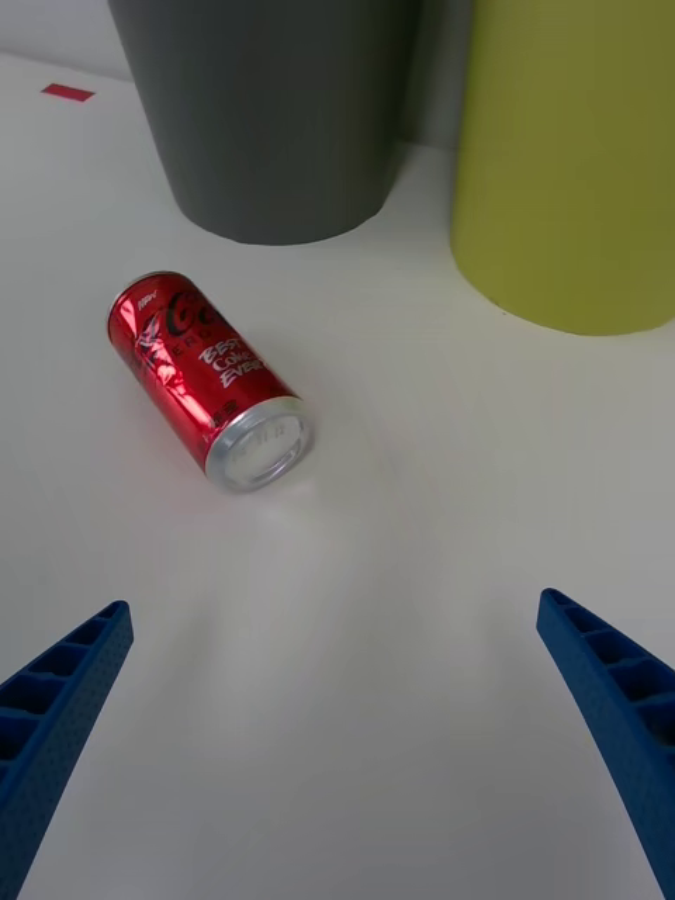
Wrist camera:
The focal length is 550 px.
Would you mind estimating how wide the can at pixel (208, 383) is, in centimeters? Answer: I'd say 4.7 centimeters.
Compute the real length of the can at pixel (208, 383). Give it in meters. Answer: Best guess, 0.113 meters.
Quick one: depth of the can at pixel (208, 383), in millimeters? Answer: 224 millimeters or so.
